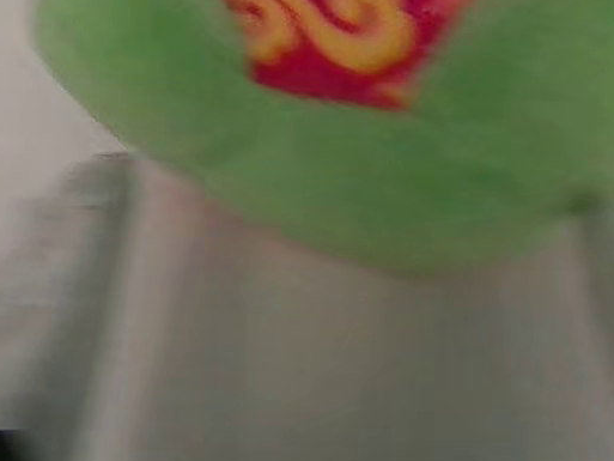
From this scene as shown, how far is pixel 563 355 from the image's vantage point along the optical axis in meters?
0.15

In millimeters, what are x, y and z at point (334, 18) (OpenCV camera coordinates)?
(5, -36, 133)

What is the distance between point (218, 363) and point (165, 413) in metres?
0.01

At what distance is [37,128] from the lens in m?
0.19

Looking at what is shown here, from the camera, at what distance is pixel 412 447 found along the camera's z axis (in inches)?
5.64

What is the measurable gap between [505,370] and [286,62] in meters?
0.07

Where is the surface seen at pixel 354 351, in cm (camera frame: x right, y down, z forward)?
(0.9, 2.4, 15.4)

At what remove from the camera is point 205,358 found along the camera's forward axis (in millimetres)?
154

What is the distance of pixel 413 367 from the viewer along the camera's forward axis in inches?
5.98

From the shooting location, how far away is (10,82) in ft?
0.65

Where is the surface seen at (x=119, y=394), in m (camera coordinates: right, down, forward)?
(-0.037, 0.032, 0.150)

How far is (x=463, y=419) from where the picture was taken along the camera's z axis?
0.15m

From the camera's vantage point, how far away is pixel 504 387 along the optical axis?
0.487ft

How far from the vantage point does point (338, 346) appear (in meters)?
0.15
